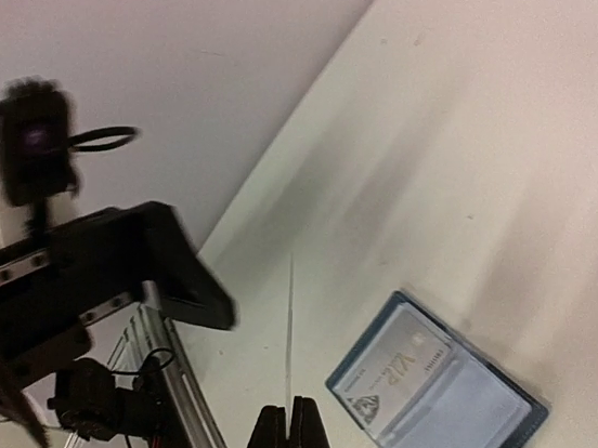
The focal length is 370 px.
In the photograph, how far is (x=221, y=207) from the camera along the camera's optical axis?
56.7cm

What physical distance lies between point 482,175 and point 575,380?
17.9 cm

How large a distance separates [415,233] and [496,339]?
0.119 meters

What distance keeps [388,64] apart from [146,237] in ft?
1.248

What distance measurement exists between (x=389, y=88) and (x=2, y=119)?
1.309ft

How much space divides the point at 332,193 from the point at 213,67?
25.2 centimetres

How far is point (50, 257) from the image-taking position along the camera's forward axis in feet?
0.515

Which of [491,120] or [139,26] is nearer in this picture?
[491,120]

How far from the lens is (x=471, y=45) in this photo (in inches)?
13.80

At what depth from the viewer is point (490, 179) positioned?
0.926 ft

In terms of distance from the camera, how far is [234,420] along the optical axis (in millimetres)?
361

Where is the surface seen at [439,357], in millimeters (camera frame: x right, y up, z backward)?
(103, -97, -248)

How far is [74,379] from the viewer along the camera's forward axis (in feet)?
1.134

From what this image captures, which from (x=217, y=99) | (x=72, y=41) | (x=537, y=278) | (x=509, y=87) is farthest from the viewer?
(x=217, y=99)

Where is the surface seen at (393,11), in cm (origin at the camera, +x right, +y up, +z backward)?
(14.3, 31.5, -48.0)

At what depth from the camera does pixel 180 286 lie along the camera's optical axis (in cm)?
18.2

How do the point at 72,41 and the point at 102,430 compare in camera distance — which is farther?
the point at 72,41

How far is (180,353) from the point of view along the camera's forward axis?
18.72 inches

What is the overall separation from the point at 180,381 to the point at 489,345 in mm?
379

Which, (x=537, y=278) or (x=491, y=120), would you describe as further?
(x=491, y=120)

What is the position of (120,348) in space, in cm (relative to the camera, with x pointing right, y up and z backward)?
(-31.9, -22.5, -59.0)

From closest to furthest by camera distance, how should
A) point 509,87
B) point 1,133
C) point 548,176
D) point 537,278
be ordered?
point 1,133 < point 537,278 < point 548,176 < point 509,87

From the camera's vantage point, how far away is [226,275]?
0.486 m
